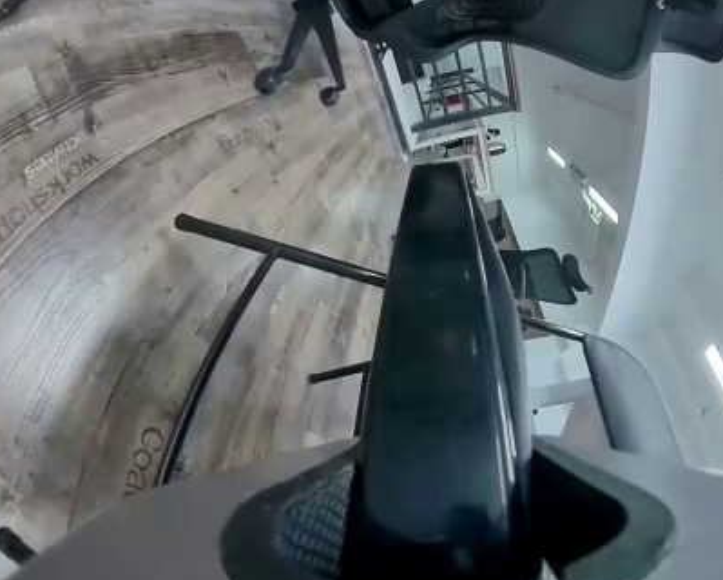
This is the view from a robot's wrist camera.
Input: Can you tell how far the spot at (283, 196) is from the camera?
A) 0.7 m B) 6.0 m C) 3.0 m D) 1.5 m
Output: A)
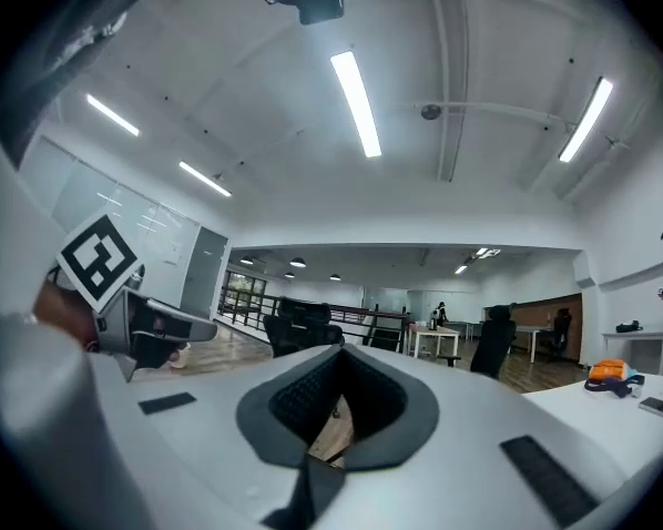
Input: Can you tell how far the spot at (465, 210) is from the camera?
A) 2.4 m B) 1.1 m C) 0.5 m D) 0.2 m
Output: A)
